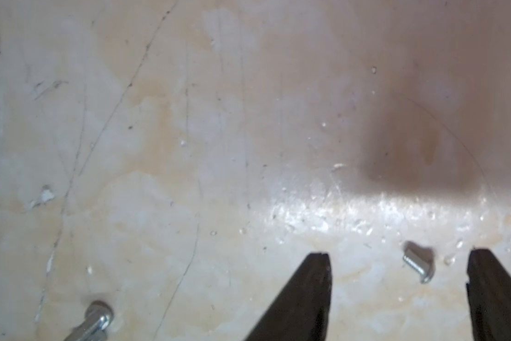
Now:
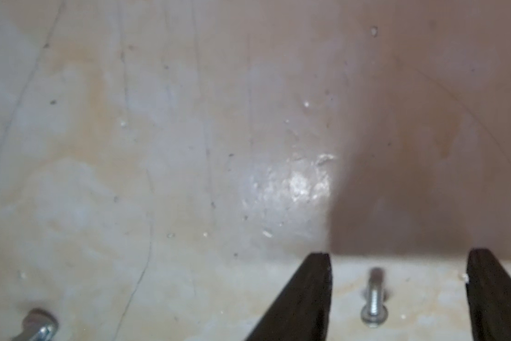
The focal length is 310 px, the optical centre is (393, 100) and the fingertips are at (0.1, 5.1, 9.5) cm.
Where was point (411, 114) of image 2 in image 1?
[403, 130]
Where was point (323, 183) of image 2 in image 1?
[336, 186]
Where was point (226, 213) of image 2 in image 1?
[259, 213]
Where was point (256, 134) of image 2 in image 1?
[285, 149]
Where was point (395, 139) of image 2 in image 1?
[391, 150]
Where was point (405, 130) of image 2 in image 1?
[398, 143]
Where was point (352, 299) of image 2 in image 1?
[358, 285]
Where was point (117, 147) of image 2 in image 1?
[176, 161]
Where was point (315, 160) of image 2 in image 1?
[330, 168]
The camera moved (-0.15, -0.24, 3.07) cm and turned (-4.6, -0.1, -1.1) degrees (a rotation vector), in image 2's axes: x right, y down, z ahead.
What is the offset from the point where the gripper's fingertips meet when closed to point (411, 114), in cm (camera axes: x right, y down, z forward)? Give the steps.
In image 1: (403, 130)
Lens distortion: small
Without the rotation = (403, 130) rotated by (4.6, 0.1, 1.1) degrees = (403, 105)
Shift in y = 105 − 114 = -9 px, too small to triangulate
Depth by eye ≈ 9.3 cm
Right of the camera = (x − centre x) × depth / focal length = (411 − 393) × 9.3 / 310 = 0.5 cm
Down from the camera = (y − centre y) × depth / focal length = (114 − 100) × 9.3 / 310 = 0.4 cm
From the fingertips = (right, down, depth) − fingertips = (0.5, 0.4, 9.3) − (0.1, 5.1, 9.5) = (0.4, -4.7, -0.2) cm
Between the fingers? no
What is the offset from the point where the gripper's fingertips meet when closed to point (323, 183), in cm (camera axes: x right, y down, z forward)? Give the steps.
In image 1: (336, 186)
Lens distortion: small
Without the rotation = (336, 186) rotated by (4.6, 0.1, 1.1) degrees = (336, 159)
Shift in y = 159 − 183 = -24 px
Pixels from centre = 159 − 100 = 59 px
Depth = (focal length × move down − pixels from centre × move ahead) / shift = (310 × (-0.24) − 59 × 3.07) / (-24) = (-74.4 − 181.13) / (-24) = -255.53 / (-24) = 10.6 cm
Right of the camera ≈ -2.4 cm
Down from the camera ≈ 2.6 cm
From the fingertips = (right, down, depth) − fingertips = (-2.4, 2.6, 10.6) − (0.1, 5.1, 9.5) = (-2.5, -2.5, 1.1) cm
Between the fingers? no
